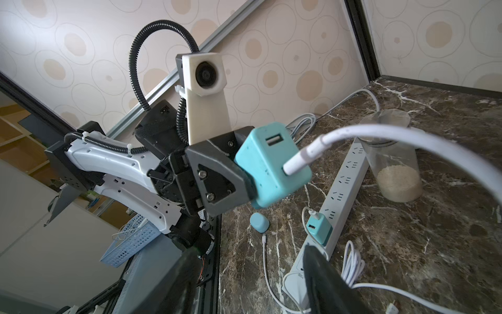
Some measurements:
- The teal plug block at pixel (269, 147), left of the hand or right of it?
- right
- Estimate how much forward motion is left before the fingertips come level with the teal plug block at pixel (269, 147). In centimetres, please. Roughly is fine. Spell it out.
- three centimetres
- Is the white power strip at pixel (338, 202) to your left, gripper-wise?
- no
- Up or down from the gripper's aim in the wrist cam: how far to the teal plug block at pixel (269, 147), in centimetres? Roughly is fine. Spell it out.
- up by five centimetres
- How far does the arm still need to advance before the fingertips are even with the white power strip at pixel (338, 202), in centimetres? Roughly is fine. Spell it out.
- twenty-three centimetres
